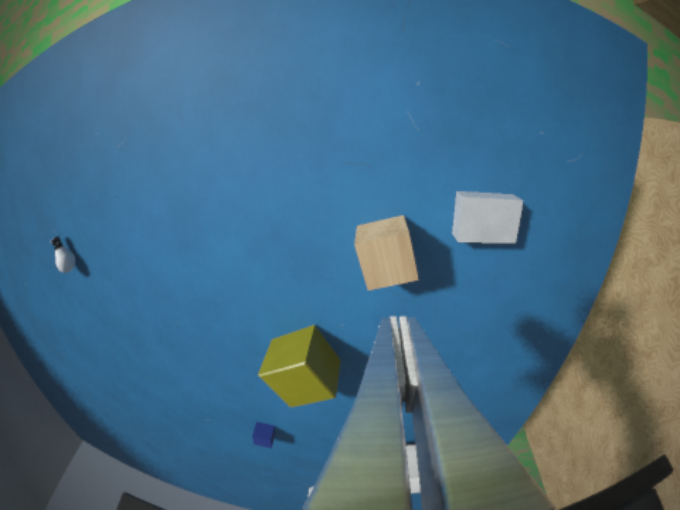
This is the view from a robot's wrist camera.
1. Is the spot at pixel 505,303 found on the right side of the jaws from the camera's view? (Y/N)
Y
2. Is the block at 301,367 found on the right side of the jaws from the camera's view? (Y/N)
N
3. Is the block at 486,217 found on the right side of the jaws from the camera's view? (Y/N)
Y
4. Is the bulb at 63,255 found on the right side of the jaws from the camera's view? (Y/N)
N
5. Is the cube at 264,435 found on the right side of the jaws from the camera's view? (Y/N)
N
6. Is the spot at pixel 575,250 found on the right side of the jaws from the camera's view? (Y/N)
Y
